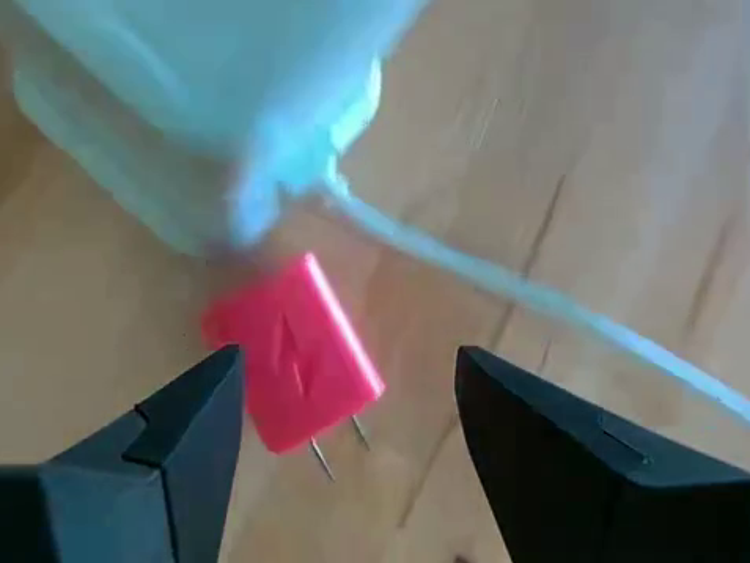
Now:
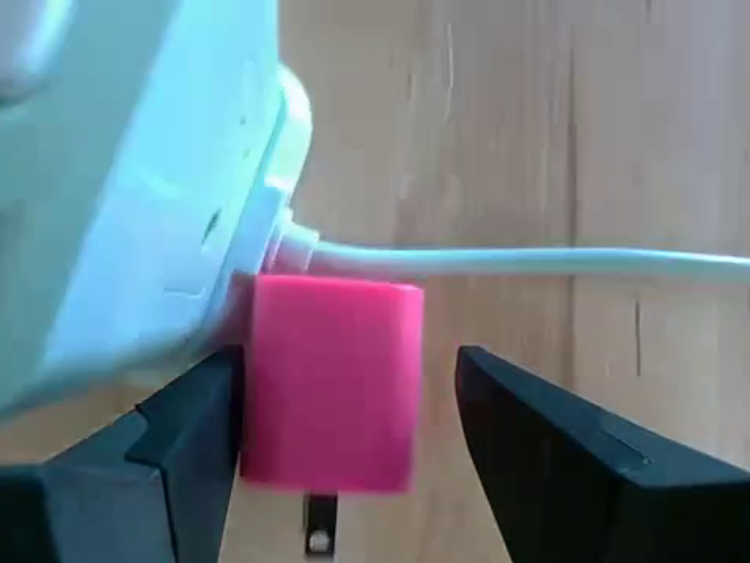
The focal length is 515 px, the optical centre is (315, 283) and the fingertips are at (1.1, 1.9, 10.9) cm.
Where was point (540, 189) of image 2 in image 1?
[517, 230]
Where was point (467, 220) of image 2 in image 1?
[455, 229]
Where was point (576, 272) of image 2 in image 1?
[516, 303]
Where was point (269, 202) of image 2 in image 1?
[324, 143]
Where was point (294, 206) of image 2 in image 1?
[341, 162]
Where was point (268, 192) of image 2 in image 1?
[326, 136]
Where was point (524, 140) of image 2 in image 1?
[520, 189]
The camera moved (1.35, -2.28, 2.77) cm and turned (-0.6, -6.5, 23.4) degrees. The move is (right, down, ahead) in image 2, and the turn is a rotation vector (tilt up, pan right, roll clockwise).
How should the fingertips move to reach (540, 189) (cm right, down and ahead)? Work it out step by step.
Same point in image 1: (517, 230)
Lens distortion: small
Corrected for the turn = (517, 230) rotated by (0.6, 6.5, -23.4) degrees = (545, 130)
Shift in y = 130 - 189 = -59 px
Pixels from centre = 130 - 283 = -153 px
Depth = (focal length * move down - pixels from centre * move ahead) / shift = (515 * (-2.28) - (-153) * 2.77) / (-59) = (-1174.2 - (-423.81)) / (-59) = -750.39 / (-59) = 12.7 cm
Right of the camera = (x - centre x) * depth / focal length = (540 - 315) * 12.7 / 515 = 5.5 cm
Down from the camera = (y - centre y) * depth / focal length = (189 - 283) * 12.7 / 515 = -2.3 cm
From the fingertips = (right, down, depth) - fingertips = (5.5, -2.3, 12.7) - (1.1, 1.9, 10.9) = (4.4, -4.2, 1.8) cm
Is that point where the fingertips would close? no
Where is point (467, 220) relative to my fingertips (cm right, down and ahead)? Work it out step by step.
Same point in image 1: (455, 229)
Lens distortion: small
Corrected for the turn = (455, 229) rotated by (0.6, 6.5, -23.4) degrees = (483, 157)
Shift in y = 157 - 220 = -63 px
Pixels from centre = 157 - 283 = -126 px
Depth = (focal length * move down - pixels from centre * move ahead) / shift = (515 * (-2.28) - (-126) * 2.77) / (-63) = (-1174.2 - (-349.02)) / (-63) = -825.18 / (-63) = 13.1 cm
Right of the camera = (x - centre x) * depth / focal length = (467 - 315) * 13.1 / 515 = 3.9 cm
Down from the camera = (y - centre y) * depth / focal length = (220 - 283) * 13.1 / 515 = -1.6 cm
From the fingertips = (right, down, depth) - fingertips = (3.9, -1.6, 13.1) - (1.1, 1.9, 10.9) = (2.8, -3.5, 2.2) cm
Is that point where the fingertips would close? no
